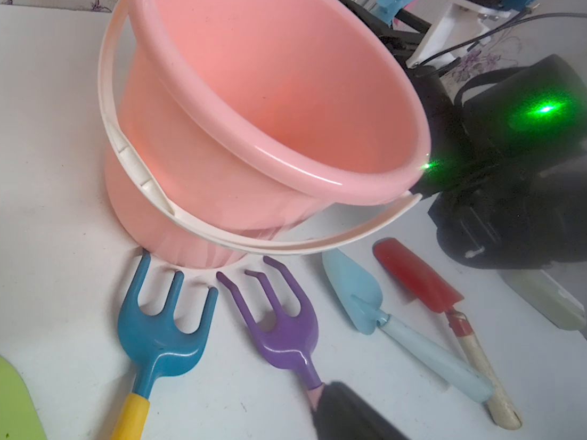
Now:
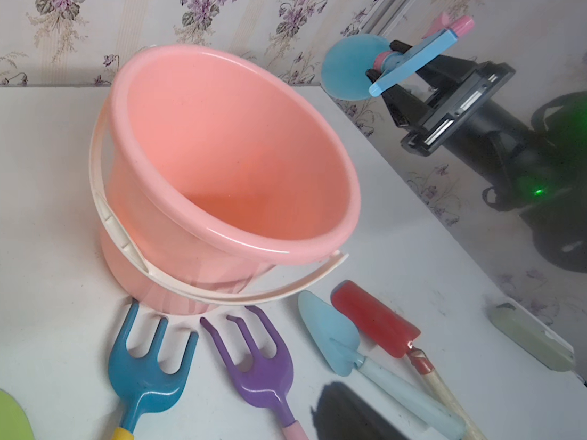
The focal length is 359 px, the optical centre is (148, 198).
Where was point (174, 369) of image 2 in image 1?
[192, 328]
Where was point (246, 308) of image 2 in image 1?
[267, 263]
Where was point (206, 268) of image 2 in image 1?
[240, 210]
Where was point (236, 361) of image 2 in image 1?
[257, 319]
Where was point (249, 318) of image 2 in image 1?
[271, 273]
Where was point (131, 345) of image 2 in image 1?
[143, 301]
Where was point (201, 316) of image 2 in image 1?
[218, 270]
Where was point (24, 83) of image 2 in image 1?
[9, 1]
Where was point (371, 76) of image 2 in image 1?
moved
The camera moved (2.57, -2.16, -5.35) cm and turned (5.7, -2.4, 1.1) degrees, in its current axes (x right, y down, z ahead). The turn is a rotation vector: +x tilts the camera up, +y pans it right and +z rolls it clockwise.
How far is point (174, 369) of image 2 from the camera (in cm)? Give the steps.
In image 1: (192, 328)
Lens distortion: small, but non-square pixels can throw off triangulation
Depth by eye ≈ 34.7 cm
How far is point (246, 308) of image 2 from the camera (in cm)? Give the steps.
In image 1: (267, 263)
Lens distortion: small, but non-square pixels can throw off triangulation
Depth by eye ≈ 41.0 cm
